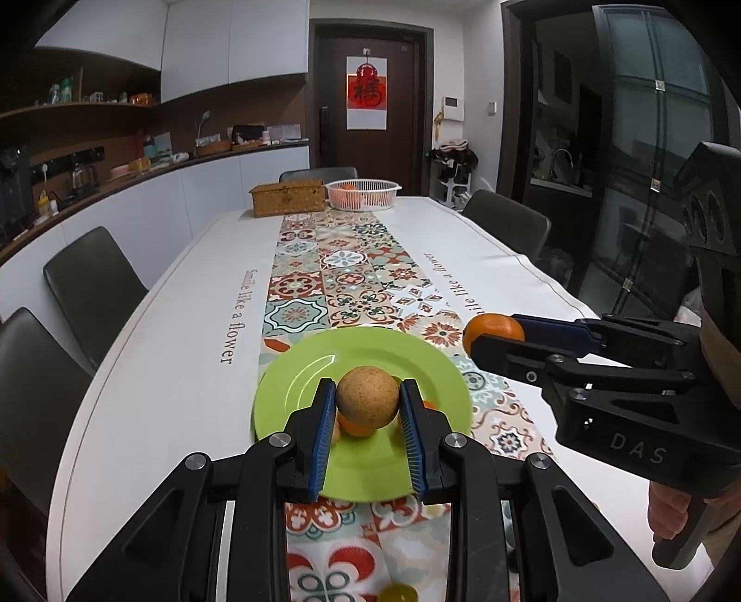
Give me the width of the tan round fruit near (366, 391), please. -> about 1.0 inches
Estimate depth: the tan round fruit near (366, 391). -> about 4.3 inches
Between the tan round fruit near (366, 391) and the green plate near (369, 469), how far is it? -> about 5.9 inches
